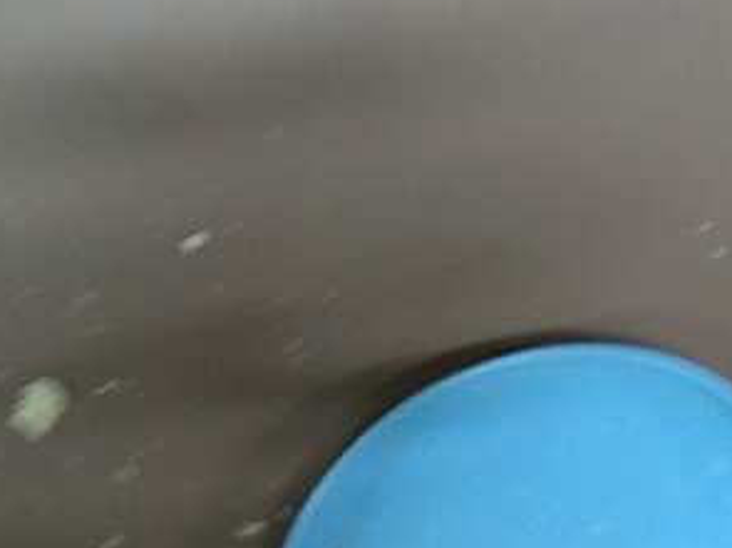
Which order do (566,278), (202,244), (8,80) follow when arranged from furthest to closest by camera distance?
(566,278), (202,244), (8,80)

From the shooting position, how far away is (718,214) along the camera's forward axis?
33.3 centimetres

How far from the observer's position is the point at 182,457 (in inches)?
13.03

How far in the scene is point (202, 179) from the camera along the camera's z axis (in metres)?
0.304

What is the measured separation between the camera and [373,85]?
30.2cm

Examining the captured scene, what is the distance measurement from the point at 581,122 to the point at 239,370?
0.141 meters

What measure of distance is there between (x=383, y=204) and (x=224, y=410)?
0.291 ft

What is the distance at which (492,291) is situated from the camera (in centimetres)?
32.9

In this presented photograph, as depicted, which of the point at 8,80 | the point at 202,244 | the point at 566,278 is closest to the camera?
the point at 8,80

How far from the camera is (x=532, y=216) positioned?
323mm

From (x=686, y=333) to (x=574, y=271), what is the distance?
5.1 centimetres

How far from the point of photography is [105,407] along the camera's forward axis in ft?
1.056

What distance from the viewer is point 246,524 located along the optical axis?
1.124ft

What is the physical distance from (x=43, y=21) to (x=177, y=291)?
9.1cm

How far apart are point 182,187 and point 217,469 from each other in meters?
0.100

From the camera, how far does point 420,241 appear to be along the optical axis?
1.050 feet

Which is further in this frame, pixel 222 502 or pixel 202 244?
pixel 222 502

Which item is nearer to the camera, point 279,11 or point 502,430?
point 279,11

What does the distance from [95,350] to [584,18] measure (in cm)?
19.1

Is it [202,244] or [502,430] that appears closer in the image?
[202,244]

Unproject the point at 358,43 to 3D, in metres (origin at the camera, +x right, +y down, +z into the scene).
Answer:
(-0.002, -0.071, 0.298)

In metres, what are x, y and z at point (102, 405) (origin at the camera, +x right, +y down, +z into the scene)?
(-0.087, 0.044, 0.321)

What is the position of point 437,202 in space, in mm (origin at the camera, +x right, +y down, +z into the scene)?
(24, -24, 317)
